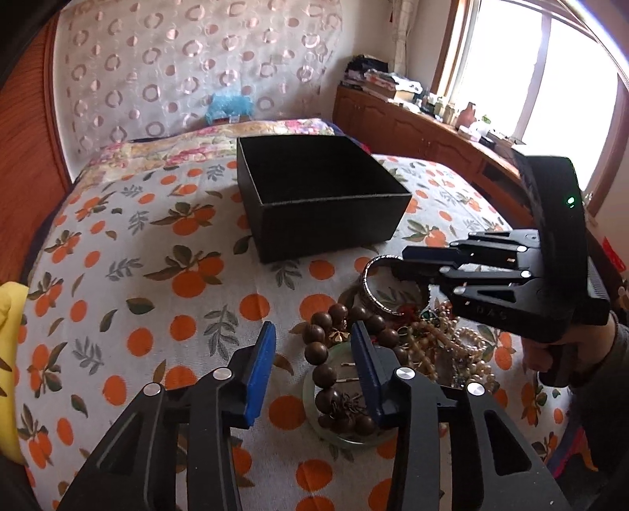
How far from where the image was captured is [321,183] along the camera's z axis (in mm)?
258

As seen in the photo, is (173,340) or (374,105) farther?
(374,105)

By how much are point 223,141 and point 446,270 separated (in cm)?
120.0

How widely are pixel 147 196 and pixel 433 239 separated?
0.33 metres

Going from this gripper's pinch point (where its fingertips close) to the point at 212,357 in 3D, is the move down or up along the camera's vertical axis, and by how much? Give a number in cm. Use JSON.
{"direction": "down", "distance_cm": 2.1}

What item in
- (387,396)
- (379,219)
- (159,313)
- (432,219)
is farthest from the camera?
(432,219)

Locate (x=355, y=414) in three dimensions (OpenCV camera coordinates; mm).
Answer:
(23, 81, 114)

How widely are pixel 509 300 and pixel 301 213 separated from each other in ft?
0.48

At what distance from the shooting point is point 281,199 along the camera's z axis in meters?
0.23

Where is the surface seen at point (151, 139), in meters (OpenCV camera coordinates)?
(-0.916, -0.718, 0.989)

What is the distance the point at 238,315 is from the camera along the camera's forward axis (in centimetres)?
15.6

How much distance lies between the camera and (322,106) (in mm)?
1872

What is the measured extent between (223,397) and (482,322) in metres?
0.14

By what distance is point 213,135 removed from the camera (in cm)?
104.8

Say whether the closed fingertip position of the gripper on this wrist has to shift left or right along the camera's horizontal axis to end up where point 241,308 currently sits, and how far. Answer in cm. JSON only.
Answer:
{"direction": "left", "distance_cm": 4.9}

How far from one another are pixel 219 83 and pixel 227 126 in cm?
76.3

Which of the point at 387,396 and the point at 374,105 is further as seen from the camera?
the point at 374,105

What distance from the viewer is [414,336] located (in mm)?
153

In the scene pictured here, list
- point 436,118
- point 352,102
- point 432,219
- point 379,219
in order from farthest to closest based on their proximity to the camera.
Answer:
point 352,102, point 436,118, point 432,219, point 379,219

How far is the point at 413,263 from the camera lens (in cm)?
18.1

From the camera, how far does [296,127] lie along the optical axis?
3.999ft

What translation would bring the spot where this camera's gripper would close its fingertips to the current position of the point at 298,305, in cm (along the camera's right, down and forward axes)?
(-1.1, -0.8, 3.8)

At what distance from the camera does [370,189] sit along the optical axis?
0.760ft

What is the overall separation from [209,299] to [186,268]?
3.6cm

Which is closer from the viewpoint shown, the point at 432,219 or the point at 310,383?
the point at 310,383

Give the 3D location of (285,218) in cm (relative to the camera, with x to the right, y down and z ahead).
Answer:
(-1.9, -3.2, 15.5)

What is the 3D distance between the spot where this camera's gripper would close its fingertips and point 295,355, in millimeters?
28
